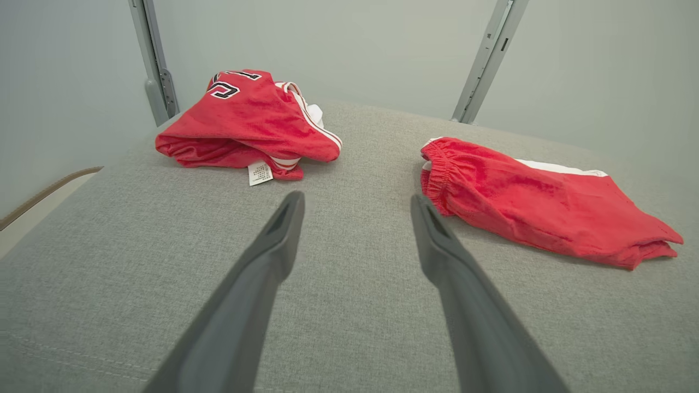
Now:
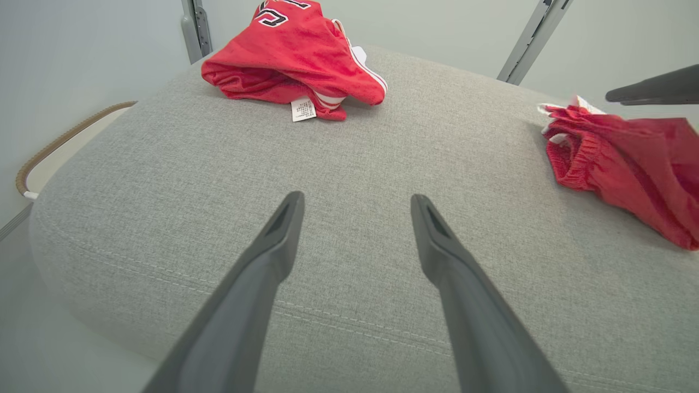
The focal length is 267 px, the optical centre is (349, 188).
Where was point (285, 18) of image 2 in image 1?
[236, 90]
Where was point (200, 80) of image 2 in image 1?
[155, 151]
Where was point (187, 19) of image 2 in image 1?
[151, 83]
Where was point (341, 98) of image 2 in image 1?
[296, 159]
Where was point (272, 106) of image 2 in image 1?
[229, 172]
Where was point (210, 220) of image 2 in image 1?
[161, 303]
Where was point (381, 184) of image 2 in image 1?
[340, 242]
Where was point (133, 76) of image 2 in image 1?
[95, 142]
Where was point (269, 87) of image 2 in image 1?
[225, 153]
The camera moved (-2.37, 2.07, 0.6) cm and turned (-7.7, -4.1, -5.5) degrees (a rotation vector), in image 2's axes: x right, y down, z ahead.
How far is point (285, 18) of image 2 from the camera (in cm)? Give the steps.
In image 1: (236, 90)
Lens distortion: small
Without the rotation = (236, 90) rotated by (7.7, 4.1, 5.5) degrees = (263, 40)
Disparity in x = 263 − 285 = -22 px
Pixels from centre = 263 − 349 = -86 px
Depth = (focal length × move right − pixels from centre × move ahead) ÷ disparity = (267 × (-2.37) − (-86) × 0.6) ÷ (-22) = (-632.79 − (-51.6)) ÷ (-22) = -581.19 ÷ (-22) = 26.4 cm
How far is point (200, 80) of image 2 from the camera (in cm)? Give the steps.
In image 1: (155, 151)
Lens distortion: small
Without the rotation = (155, 151) rotated by (7.7, 4.1, 5.5) degrees = (183, 99)
Disparity in y = 99 − 80 = 19 px
Pixels from centre = 99 − 188 = -89 px
Depth = (focal length × move down − pixels from centre × move ahead) ÷ disparity = (267 × 2.07 − (-89) × 0.6) ÷ 19 = (552.69 − (-53.4)) ÷ 19 = 606.09 ÷ 19 = 31.9 cm
